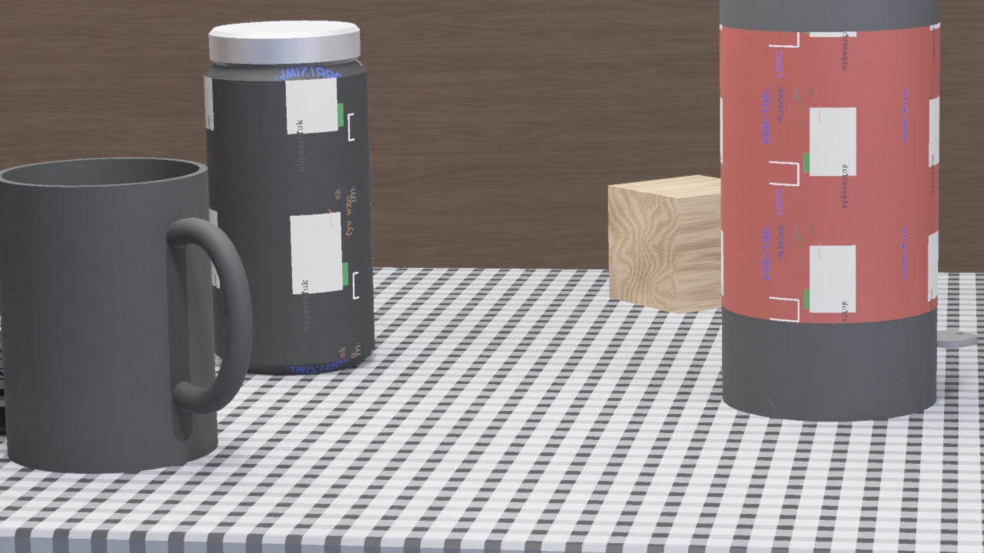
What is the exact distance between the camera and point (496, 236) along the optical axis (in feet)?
13.850

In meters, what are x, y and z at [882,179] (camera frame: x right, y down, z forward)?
(0.153, -0.038, 1.071)

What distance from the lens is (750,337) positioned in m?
1.096

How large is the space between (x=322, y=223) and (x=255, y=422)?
0.112 m

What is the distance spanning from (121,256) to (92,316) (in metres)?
0.025

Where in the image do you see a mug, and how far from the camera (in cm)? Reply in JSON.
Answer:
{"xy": [115, 315], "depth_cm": 101.6}

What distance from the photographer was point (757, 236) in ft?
3.562

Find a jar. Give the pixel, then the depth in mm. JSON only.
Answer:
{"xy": [294, 190], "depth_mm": 1173}

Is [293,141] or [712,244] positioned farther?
[712,244]

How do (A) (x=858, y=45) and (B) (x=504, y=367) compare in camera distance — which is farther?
(B) (x=504, y=367)

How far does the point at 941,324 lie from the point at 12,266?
464 millimetres

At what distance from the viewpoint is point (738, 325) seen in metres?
1.102

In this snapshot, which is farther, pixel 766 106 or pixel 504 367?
pixel 504 367

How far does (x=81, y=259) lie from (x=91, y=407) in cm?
5.6

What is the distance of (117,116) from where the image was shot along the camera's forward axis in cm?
419.7

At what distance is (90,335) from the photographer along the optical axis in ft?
3.335

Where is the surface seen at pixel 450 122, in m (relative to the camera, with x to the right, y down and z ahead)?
(-0.064, -0.237, 4.191)

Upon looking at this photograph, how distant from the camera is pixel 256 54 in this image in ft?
3.828

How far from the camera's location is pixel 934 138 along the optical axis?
42.90 inches
